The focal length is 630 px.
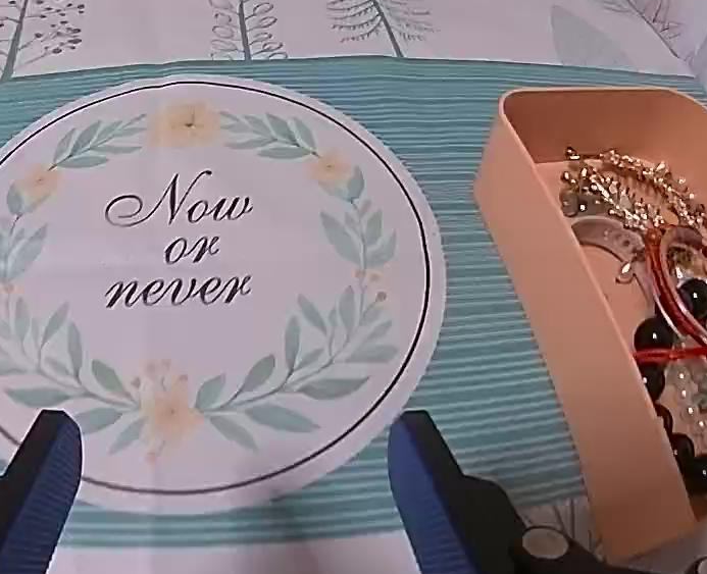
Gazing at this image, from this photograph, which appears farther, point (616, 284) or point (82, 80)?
point (82, 80)

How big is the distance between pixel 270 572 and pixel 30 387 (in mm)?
103

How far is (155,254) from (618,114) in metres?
0.219

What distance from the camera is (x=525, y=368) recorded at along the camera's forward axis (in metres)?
0.227

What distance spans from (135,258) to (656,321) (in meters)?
0.196

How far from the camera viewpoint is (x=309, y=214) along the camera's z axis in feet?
0.825

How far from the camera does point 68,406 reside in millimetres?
192

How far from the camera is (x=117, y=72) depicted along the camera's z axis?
0.287 metres

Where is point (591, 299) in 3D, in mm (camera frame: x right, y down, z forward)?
(79, 5, 196)

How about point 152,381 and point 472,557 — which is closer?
point 472,557

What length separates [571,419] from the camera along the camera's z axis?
214 millimetres

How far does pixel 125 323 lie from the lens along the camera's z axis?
213mm

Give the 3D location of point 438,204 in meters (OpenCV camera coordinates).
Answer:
(0.037, -0.035, 0.266)

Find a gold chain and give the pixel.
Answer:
(626, 186)

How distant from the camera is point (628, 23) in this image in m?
0.388

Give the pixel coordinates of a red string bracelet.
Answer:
(698, 282)

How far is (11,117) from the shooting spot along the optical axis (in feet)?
0.859

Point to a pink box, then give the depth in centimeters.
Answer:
(519, 211), 23.3 centimeters

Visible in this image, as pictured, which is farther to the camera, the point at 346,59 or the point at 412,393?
the point at 346,59

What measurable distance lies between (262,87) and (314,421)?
17.0 centimetres
